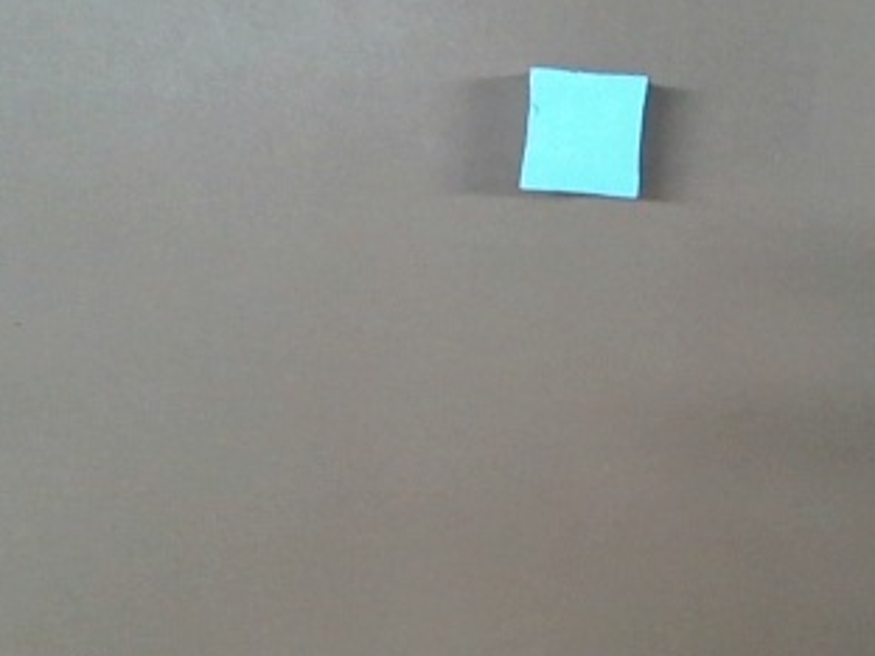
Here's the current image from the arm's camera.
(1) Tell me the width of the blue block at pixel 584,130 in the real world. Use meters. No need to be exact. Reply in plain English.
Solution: The blue block at pixel 584,130 has a width of 0.06 m.
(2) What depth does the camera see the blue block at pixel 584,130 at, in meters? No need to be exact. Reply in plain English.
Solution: The z-distance from the camera to the blue block at pixel 584,130 is 0.54 m.
